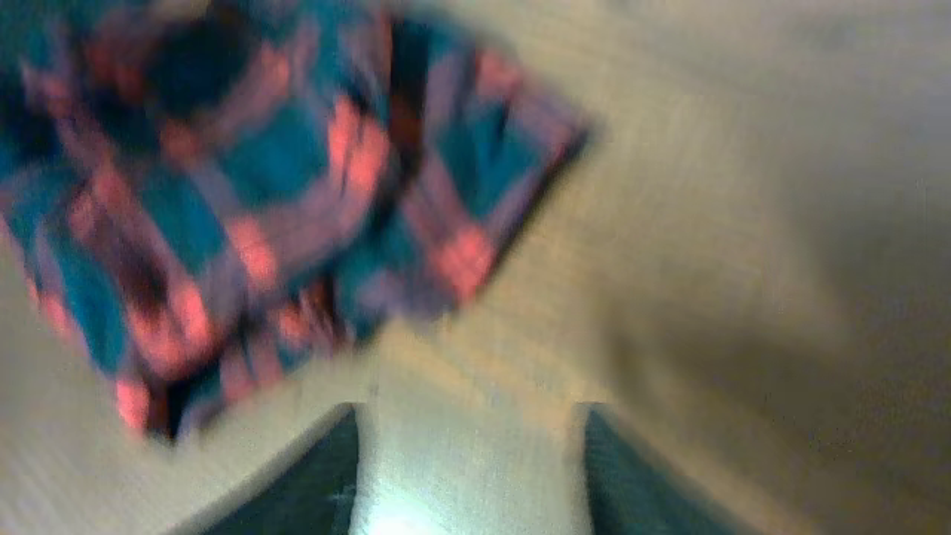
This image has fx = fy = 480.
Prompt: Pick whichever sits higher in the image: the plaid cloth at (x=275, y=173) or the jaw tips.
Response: the plaid cloth at (x=275, y=173)

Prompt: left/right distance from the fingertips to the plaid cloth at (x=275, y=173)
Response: left: 9.0 cm

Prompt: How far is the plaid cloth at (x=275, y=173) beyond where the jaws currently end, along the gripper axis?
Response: 14.3 cm

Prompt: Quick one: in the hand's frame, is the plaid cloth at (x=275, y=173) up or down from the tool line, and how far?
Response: up: 1.9 cm

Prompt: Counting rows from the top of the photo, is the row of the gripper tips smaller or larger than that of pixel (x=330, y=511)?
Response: smaller

